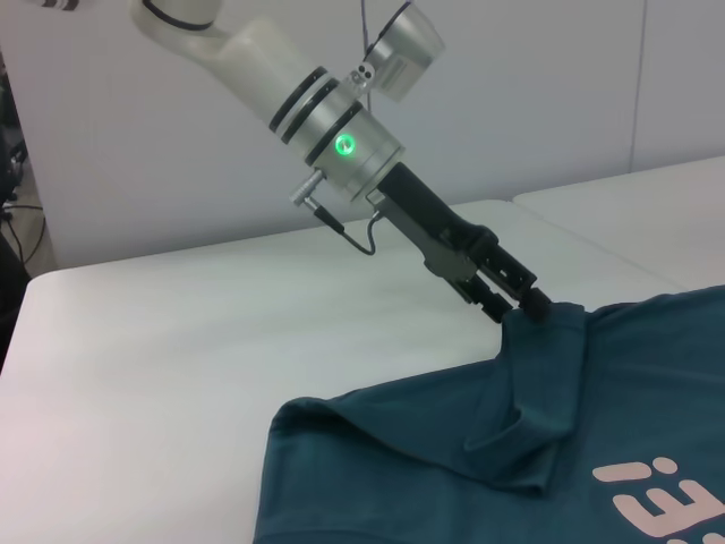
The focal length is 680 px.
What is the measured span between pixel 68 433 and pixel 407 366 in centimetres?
25.3

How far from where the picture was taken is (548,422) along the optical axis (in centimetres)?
45.7

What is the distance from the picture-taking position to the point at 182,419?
499 mm

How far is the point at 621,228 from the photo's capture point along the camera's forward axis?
2.606 ft

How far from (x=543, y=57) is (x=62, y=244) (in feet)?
2.112

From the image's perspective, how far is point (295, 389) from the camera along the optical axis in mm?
527

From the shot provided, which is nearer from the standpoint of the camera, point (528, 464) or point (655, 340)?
point (528, 464)

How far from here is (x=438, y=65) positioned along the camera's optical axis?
34.07 inches

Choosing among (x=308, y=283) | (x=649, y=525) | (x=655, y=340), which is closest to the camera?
(x=649, y=525)

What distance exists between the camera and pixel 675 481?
0.401m

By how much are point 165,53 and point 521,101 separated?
45.3 centimetres

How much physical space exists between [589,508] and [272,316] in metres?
0.347

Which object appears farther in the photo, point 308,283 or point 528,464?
point 308,283

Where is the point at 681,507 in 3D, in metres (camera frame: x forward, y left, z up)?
(0.381, -0.172, -0.128)

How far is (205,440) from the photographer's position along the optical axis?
47.5cm

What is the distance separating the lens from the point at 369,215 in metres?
0.911

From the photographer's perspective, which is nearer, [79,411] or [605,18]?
[79,411]

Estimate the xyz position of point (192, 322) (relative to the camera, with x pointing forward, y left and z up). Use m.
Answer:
(0.643, 0.165, -0.045)

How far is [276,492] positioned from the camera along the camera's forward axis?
414 millimetres

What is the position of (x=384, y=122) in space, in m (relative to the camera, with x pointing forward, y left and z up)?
(0.874, -0.020, 0.193)

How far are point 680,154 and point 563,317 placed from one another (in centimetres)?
59.6

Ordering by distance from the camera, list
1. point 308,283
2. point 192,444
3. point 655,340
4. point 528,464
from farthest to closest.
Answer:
point 308,283, point 655,340, point 192,444, point 528,464

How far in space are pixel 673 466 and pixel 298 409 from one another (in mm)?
239
